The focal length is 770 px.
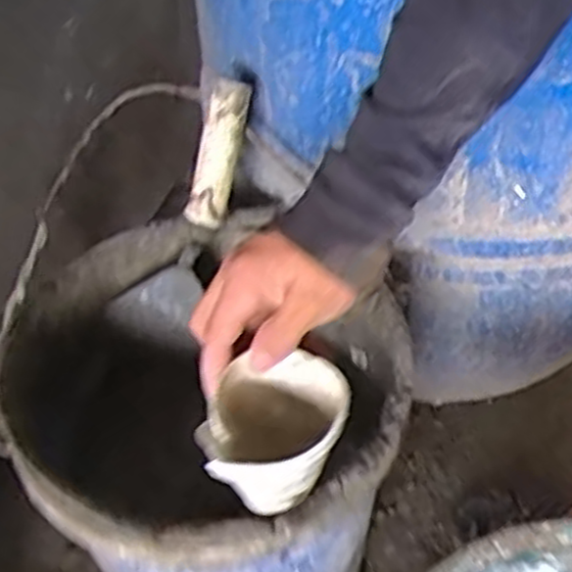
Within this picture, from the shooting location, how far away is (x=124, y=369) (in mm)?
683

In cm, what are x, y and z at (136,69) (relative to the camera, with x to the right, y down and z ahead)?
(-18.4, -26.8, 96.9)

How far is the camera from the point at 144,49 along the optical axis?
0.964m

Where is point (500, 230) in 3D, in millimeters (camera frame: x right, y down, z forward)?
(184, -48, 648)

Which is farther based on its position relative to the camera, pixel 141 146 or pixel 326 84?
pixel 141 146

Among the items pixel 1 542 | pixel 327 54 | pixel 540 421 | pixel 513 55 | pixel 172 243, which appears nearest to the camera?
pixel 513 55

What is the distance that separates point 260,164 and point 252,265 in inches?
11.53

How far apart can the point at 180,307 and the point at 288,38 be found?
0.789 ft

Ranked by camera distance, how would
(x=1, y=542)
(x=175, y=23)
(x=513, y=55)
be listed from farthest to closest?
(x=175, y=23) > (x=1, y=542) > (x=513, y=55)

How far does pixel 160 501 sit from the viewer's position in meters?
0.632

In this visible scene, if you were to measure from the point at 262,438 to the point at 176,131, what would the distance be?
685 millimetres

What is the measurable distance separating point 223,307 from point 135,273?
28.9 cm

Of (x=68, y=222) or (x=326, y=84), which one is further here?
(x=68, y=222)

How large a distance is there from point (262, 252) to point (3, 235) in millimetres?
390

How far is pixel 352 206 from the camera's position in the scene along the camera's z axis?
407 mm

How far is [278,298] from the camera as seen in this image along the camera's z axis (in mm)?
424

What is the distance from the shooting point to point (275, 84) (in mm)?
645

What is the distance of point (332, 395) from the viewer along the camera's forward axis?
1.481 ft

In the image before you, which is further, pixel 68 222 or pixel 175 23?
pixel 175 23

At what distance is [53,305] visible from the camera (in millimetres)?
647

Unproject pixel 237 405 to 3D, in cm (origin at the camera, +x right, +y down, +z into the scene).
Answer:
(-2.8, 7.0, 44.9)

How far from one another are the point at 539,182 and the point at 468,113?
0.241 metres

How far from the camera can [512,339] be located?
75.1cm
